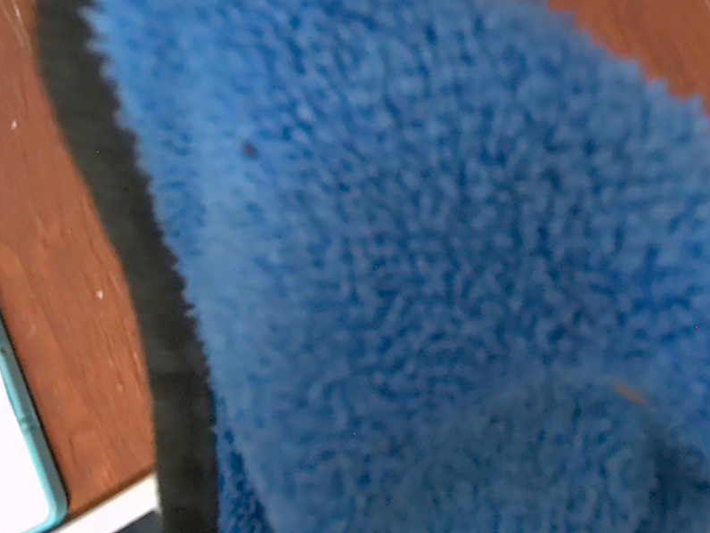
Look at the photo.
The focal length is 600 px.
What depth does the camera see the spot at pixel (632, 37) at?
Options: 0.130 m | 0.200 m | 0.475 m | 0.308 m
0.130 m
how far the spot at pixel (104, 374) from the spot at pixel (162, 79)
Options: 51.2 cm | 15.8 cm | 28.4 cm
15.8 cm
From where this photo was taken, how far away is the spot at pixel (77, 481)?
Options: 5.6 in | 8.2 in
8.2 in
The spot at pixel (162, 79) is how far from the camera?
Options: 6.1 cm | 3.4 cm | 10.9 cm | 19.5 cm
6.1 cm
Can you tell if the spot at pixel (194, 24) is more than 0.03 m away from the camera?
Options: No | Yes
Yes
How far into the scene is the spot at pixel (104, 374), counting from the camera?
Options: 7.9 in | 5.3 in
7.9 in
